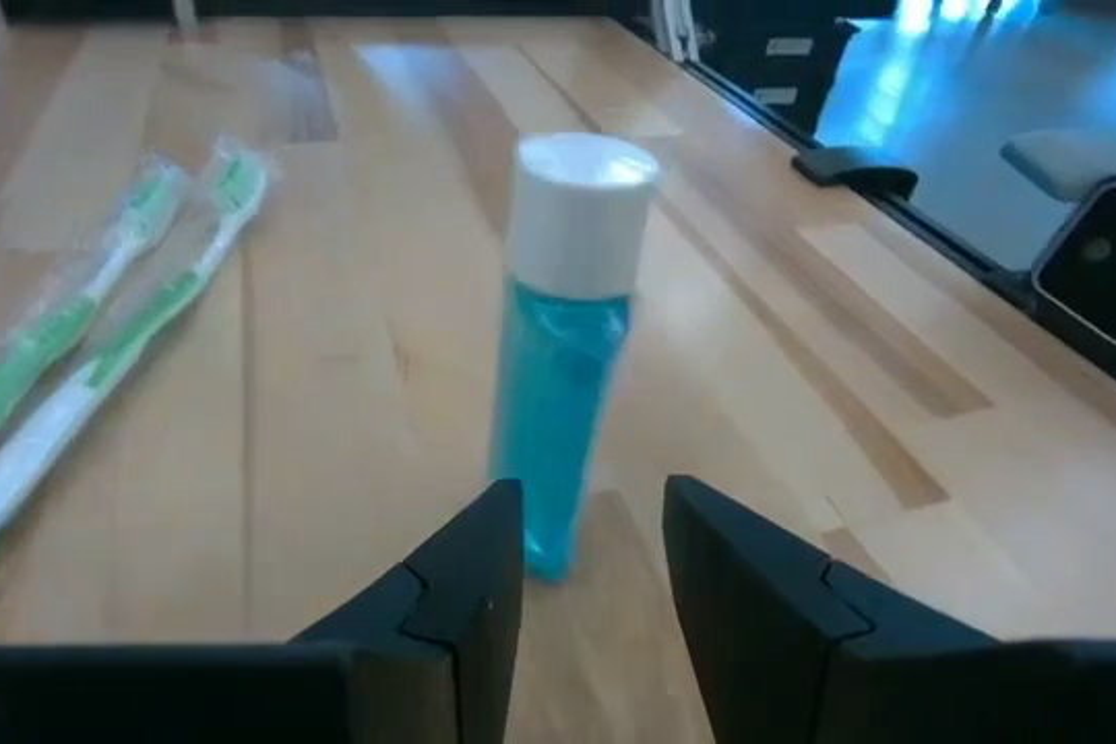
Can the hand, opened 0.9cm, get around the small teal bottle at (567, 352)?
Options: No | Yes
No
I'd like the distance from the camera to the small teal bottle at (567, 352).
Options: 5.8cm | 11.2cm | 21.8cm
11.2cm
